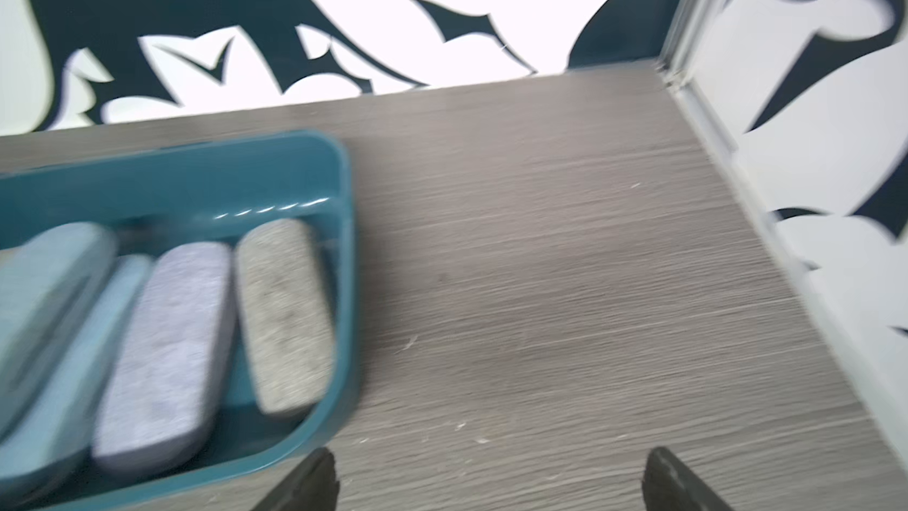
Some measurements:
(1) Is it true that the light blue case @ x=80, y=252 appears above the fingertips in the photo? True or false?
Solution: true
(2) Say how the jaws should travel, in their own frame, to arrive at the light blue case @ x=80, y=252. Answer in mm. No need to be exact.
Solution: left by 297, then down by 24, then forward by 163
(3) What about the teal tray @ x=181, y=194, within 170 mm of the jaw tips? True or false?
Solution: false
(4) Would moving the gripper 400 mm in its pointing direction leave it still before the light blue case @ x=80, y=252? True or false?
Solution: false
